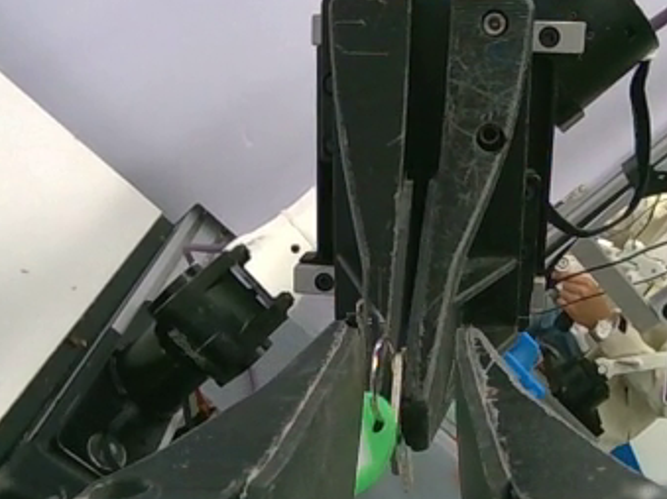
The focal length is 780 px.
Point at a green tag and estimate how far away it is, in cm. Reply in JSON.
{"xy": [376, 448], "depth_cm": 15.4}
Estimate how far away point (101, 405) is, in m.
0.557
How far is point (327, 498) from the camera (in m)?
0.102
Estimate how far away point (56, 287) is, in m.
0.618
